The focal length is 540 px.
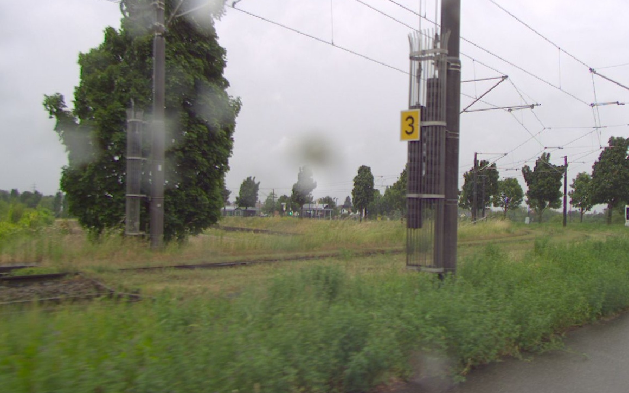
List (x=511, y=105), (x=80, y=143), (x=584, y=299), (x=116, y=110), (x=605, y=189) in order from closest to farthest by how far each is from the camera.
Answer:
(x=584, y=299) → (x=116, y=110) → (x=80, y=143) → (x=511, y=105) → (x=605, y=189)

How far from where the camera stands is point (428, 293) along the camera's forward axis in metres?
7.22

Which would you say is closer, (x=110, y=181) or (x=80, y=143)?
(x=110, y=181)

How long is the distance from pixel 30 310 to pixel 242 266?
399cm

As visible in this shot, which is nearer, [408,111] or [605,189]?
[408,111]

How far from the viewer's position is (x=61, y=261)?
36.4 feet

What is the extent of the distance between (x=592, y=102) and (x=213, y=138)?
15044 millimetres

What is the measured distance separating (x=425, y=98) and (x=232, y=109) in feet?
47.9

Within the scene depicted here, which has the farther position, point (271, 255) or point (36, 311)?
point (271, 255)

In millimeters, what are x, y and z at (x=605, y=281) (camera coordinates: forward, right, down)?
(6894, 3828, 1078)

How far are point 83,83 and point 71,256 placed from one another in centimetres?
783

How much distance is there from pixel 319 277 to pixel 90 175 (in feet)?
38.5

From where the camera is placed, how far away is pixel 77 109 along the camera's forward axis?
62.5 feet

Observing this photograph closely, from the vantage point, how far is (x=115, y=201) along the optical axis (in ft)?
58.3

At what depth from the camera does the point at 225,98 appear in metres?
21.2

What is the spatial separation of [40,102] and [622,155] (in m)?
55.1

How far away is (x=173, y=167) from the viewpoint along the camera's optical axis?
18.2 m

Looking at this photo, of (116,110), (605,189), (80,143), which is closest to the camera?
(116,110)

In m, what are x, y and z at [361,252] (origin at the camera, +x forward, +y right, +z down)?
(14.42, 1.27, 1.47)

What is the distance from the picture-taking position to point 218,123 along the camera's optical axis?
18.8m

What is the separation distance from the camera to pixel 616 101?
21.1 m

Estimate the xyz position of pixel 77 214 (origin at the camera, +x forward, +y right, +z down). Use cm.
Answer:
(1818, -784, 60)

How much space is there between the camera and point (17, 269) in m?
9.80
